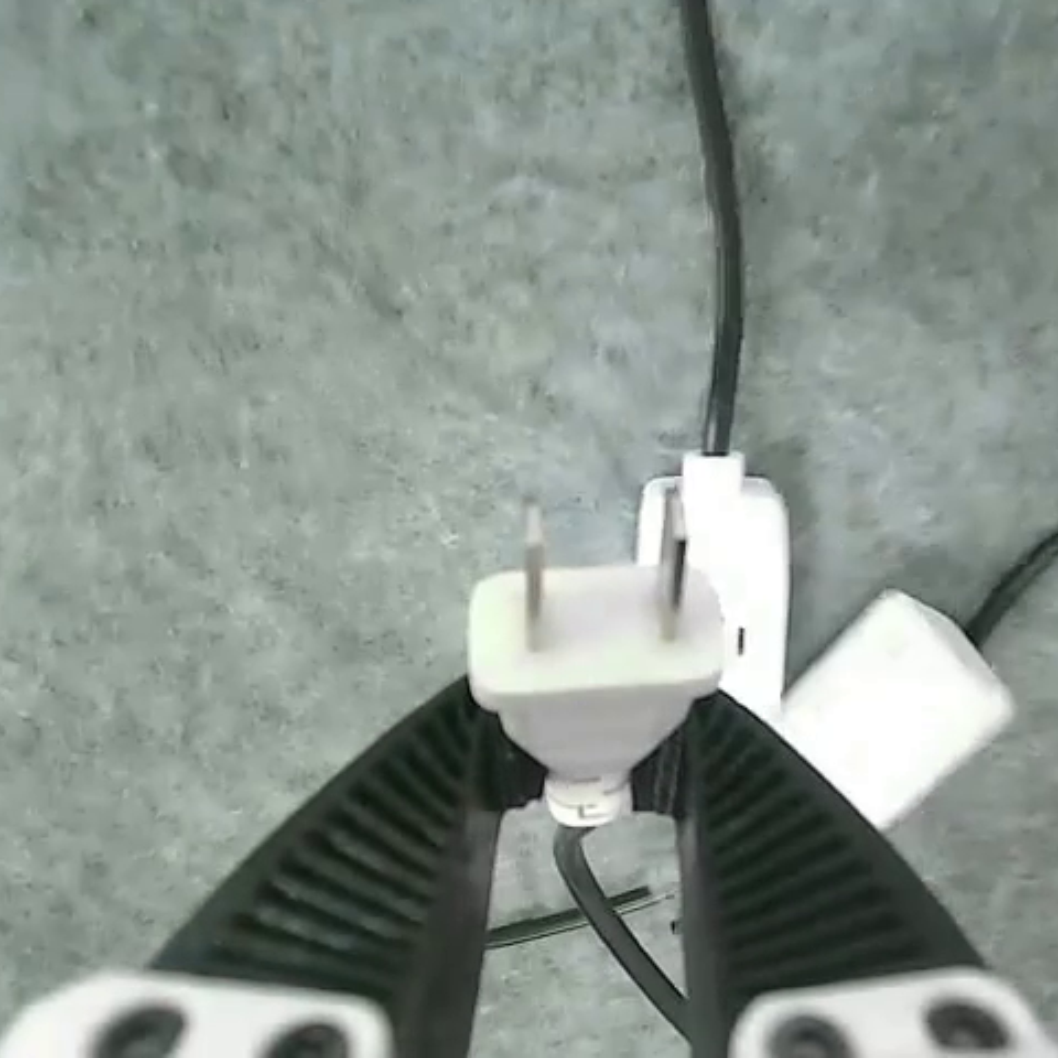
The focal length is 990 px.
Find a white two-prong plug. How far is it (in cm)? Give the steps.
Position in the image: (591, 660)
Endpoints: (469, 676), (721, 649)
Span in pixels = sqrt((721 - 469)**2 + (676 - 649)**2) = 253 px
Physical span ~ 2.6 cm
Depth = focal length * physical span / span in pixels = 990 * 2.6 / 253 = 10.2 cm
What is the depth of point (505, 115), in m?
0.197
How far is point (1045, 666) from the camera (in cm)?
22.4
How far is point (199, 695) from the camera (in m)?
0.234
